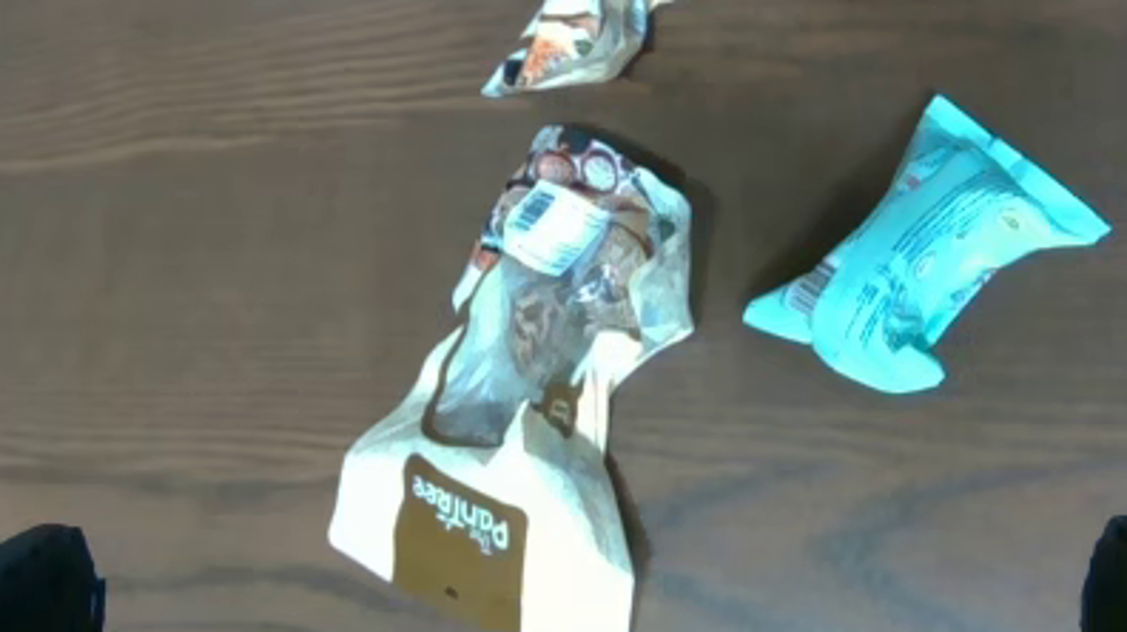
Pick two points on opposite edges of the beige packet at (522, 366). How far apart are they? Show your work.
True size ≈ 22.3 cm
Endpoints: (471, 622), (570, 128)
Apparent size = √((570 - 471)² + (622 - 128)²) = 504 px
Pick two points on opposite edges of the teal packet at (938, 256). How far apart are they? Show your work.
True size ≈ 11.4 cm
Endpoints: (837, 369), (1025, 160)
Apparent size = √((1025 - 837)² + (369 - 160)²) = 281 px
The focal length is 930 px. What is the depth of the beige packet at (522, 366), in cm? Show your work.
Depth = focal length · true size / apparent size = 930 · 22.3 / 504 = 41.1 cm
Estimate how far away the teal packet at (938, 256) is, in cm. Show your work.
Depth = focal length · true size / apparent size = 930 · 11.4 / 281 = 37.7 cm
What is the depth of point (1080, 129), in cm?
38.6
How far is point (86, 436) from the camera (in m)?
0.506
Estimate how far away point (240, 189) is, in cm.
52.2
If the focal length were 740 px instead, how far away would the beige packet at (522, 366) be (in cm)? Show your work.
Depth = focal length · true size / apparent size = 740 · 22.3 / 504 = 32.7 cm
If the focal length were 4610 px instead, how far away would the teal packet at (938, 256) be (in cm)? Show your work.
Depth = focal length · true size / apparent size = 4610 · 11.4 / 281 = 187.0 cm
